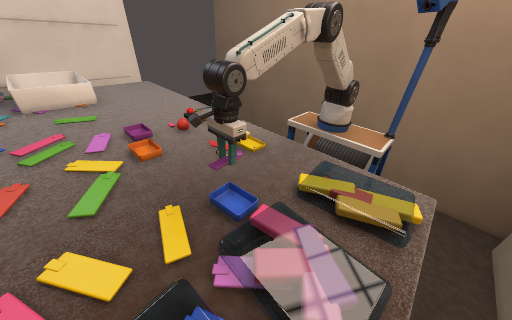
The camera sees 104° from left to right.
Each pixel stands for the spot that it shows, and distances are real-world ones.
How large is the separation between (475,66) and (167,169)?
201.4 cm

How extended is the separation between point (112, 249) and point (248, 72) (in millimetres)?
576

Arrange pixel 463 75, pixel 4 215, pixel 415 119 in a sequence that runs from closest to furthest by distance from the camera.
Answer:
1. pixel 4 215
2. pixel 463 75
3. pixel 415 119

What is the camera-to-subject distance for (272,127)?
109.28 inches

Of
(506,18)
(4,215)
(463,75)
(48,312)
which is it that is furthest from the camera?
(463,75)

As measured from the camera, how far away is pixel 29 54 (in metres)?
1.584

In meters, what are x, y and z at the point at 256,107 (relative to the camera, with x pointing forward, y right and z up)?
(2.848, 0.007, 0.744)

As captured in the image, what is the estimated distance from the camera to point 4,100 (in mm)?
1454

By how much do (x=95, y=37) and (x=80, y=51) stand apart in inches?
7.20

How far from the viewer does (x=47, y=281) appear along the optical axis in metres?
0.446

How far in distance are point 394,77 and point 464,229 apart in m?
1.351

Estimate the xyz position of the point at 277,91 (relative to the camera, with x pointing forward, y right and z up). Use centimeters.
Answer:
(250.4, 26.8, 85.4)

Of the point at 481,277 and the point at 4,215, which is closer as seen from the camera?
the point at 4,215

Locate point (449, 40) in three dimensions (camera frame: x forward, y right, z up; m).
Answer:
(1.378, 1.327, 0.820)

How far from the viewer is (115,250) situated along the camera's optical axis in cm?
52.7

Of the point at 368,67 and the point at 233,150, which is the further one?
the point at 368,67

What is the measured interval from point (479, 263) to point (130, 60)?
3.386m

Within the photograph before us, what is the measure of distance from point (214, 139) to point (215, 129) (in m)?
0.563

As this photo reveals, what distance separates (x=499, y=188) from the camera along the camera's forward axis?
146.9 cm

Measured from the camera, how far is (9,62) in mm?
1529

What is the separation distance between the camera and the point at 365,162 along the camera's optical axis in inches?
49.64

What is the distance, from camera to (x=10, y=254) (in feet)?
1.655

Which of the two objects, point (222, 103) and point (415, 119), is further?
point (415, 119)
